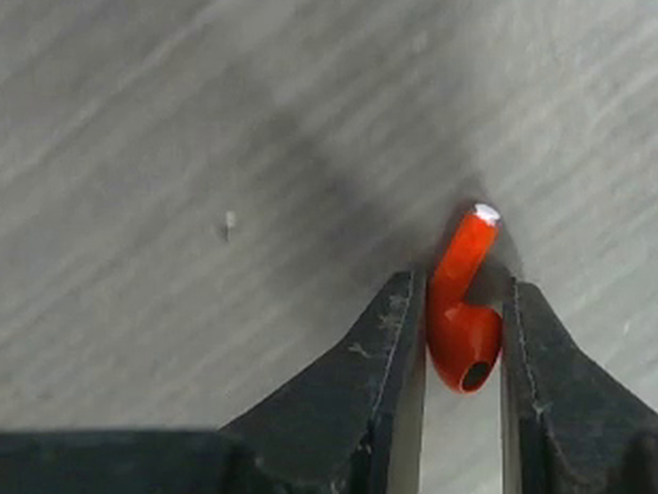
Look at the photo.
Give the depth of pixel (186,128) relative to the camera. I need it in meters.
0.14 meters
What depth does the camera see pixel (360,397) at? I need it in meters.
0.09 meters
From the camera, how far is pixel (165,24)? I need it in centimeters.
13 centimeters
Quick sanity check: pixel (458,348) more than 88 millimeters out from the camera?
yes
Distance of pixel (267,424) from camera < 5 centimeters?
no
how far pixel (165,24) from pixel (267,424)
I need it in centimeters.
7 centimeters
